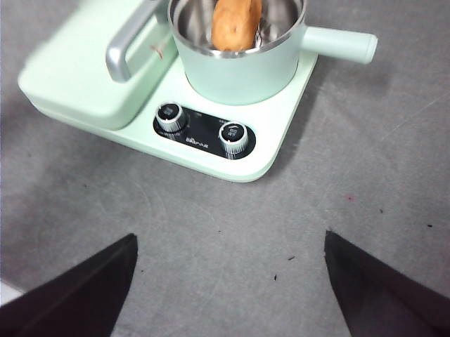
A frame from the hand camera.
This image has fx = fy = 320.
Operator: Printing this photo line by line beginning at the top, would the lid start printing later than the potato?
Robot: Yes
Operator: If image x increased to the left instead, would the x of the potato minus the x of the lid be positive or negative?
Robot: Negative
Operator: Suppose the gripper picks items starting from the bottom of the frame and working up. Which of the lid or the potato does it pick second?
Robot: The potato
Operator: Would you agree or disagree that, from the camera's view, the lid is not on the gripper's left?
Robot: Disagree
